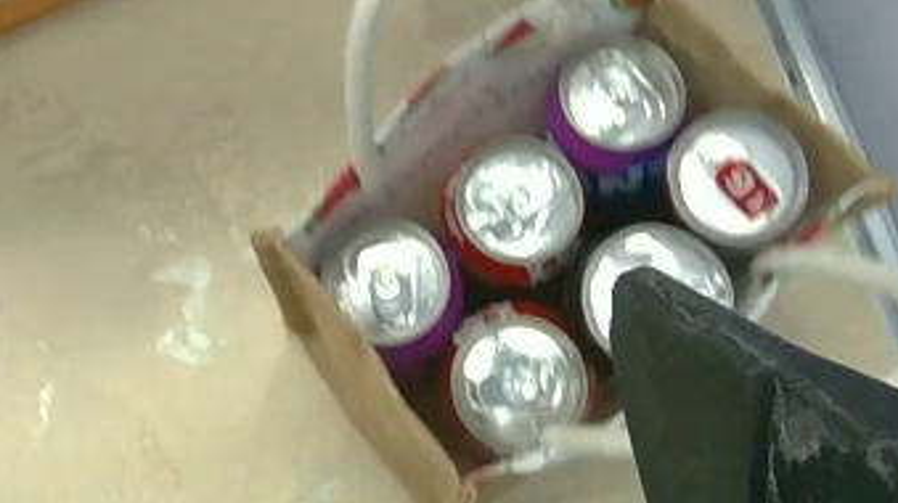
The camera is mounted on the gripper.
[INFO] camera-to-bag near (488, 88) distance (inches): 18
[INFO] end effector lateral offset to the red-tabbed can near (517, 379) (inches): 3 to the right
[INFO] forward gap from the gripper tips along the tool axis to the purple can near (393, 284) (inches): 6
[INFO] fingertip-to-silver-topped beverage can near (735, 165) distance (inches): 12
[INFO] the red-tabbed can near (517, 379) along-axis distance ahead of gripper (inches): 5
